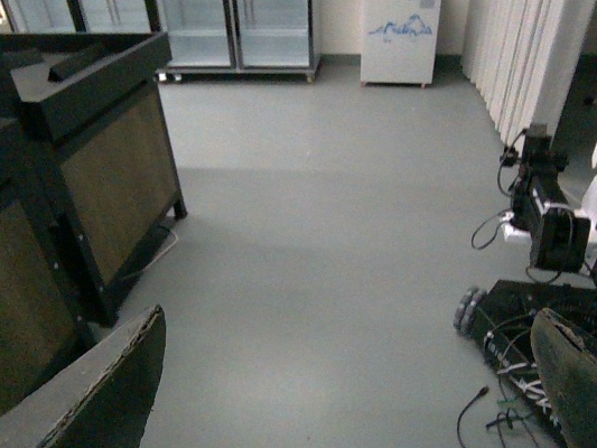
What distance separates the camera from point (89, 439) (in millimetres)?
73

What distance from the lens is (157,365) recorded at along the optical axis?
0.317 ft

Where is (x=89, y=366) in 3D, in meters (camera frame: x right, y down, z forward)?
(-0.036, 0.025, 0.078)

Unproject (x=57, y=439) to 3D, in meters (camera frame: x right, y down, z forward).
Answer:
(-0.035, 0.031, 0.065)

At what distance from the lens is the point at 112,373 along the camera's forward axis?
78 millimetres

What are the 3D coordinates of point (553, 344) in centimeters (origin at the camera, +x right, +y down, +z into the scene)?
(5.3, 2.5, 9.1)

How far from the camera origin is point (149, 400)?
0.093 metres

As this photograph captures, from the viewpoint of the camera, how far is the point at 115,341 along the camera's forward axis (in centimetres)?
8.5

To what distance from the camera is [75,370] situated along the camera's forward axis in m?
0.078

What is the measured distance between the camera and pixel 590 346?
0.271 ft

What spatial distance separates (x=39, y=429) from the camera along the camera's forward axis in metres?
0.065

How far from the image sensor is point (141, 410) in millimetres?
90
